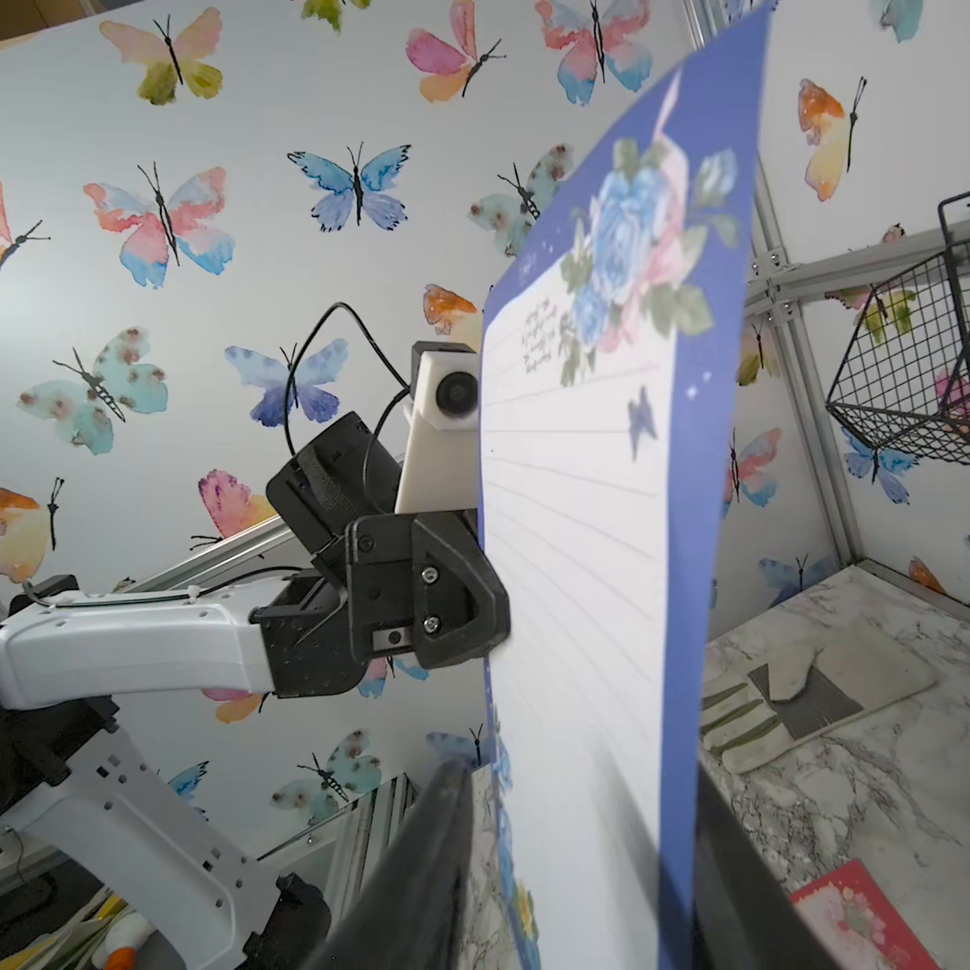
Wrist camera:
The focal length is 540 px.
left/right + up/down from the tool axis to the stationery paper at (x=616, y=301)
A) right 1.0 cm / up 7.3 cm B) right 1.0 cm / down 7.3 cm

A)

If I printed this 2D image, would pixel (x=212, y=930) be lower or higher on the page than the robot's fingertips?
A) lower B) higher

A)

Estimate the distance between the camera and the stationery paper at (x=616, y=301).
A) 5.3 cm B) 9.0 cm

B)

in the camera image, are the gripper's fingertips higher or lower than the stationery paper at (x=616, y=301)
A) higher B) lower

B)

